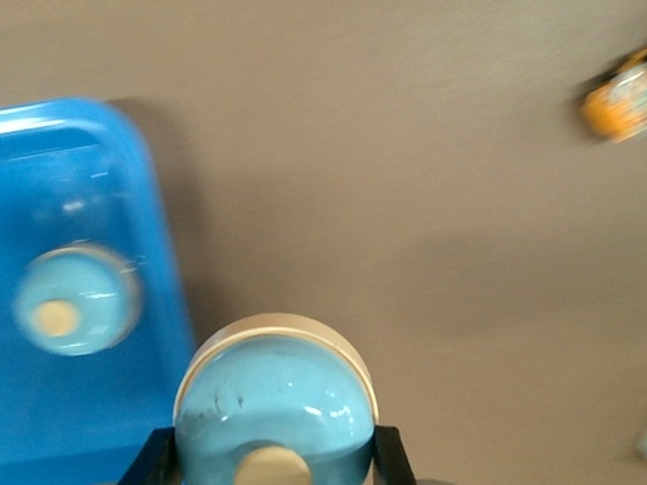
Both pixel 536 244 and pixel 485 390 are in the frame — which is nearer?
pixel 536 244

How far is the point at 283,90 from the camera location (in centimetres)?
28.0

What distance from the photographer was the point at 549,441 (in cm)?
33.4

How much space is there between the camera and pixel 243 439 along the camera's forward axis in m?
0.13

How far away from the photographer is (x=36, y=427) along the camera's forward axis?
319 millimetres

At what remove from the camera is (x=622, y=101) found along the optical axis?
0.857ft

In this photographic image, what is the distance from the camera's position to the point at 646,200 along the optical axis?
0.30 meters

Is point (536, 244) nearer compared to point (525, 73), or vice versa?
point (525, 73)

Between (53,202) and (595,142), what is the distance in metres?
0.31

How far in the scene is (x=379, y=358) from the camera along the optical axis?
1.039 ft

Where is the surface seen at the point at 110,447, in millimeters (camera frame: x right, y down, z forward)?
(-139, 134, 324)

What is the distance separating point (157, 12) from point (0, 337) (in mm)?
213

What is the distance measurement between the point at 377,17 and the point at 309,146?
0.07 meters

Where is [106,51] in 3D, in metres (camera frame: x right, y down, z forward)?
(-0.116, -0.102, 0.273)

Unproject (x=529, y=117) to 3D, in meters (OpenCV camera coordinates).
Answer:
(0.113, -0.069, 0.287)

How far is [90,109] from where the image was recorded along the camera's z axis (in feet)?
0.81

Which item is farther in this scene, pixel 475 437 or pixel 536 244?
pixel 475 437

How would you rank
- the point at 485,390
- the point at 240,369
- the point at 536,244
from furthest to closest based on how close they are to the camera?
1. the point at 485,390
2. the point at 536,244
3. the point at 240,369

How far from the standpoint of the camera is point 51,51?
0.891 ft

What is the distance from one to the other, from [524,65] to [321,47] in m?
0.11

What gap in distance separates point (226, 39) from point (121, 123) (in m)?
0.07

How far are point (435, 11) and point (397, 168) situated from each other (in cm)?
8.4

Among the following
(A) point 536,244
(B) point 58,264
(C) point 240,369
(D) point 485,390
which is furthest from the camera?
(D) point 485,390
